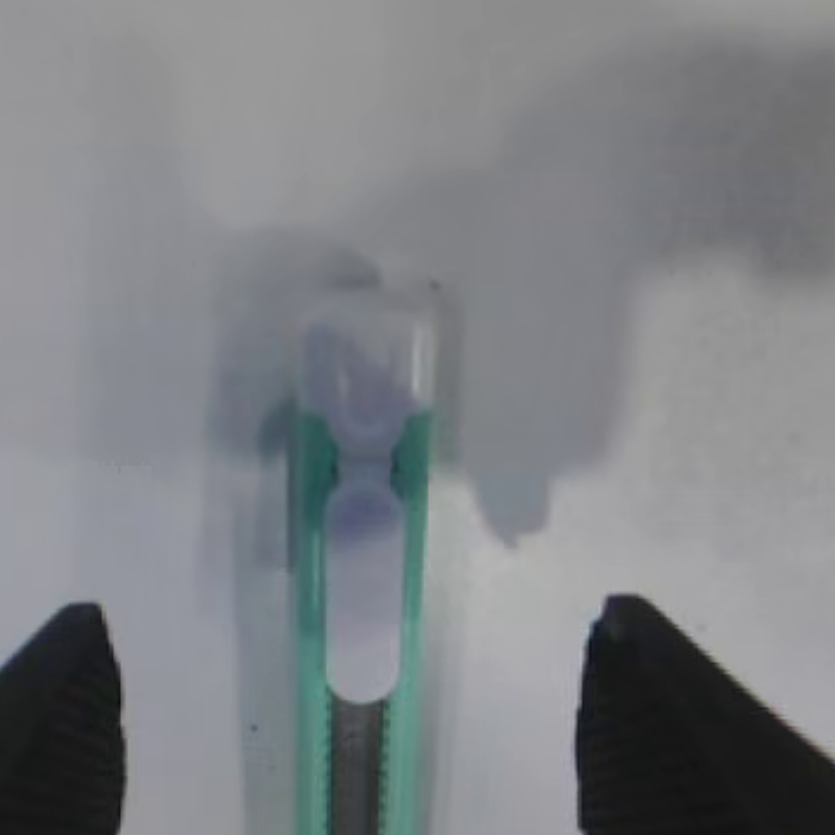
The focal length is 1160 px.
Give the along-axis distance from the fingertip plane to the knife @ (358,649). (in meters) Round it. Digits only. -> 0.01
